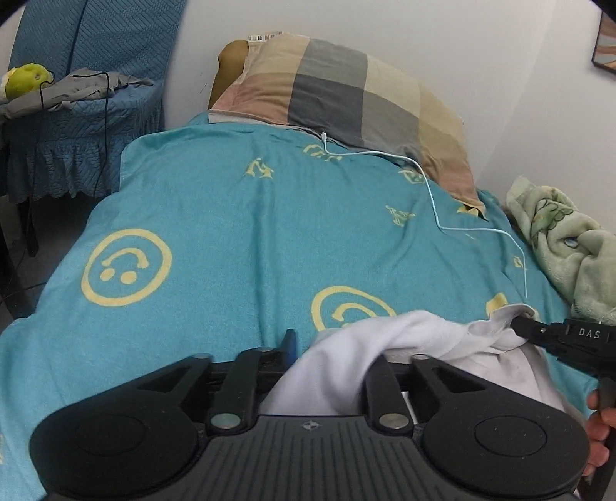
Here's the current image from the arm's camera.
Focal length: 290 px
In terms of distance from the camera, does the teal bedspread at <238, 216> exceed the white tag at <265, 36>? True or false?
False

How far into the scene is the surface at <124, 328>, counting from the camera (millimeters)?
Around 116 mm

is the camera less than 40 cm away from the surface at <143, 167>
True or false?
True

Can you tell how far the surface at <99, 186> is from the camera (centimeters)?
Around 48.4 cm

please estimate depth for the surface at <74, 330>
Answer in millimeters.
Around 105 mm

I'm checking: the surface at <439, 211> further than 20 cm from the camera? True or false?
True

